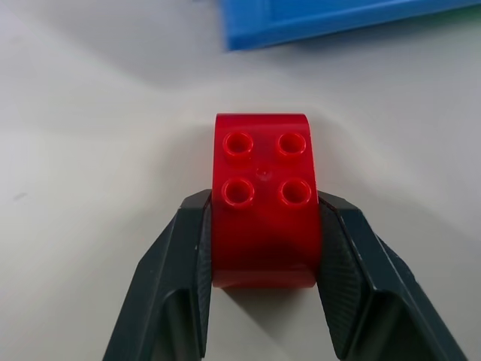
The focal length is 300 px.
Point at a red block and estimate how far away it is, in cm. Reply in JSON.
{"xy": [263, 197], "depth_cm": 8.5}
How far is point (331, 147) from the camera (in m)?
0.104
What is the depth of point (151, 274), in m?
0.064
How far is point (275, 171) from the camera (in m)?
0.088
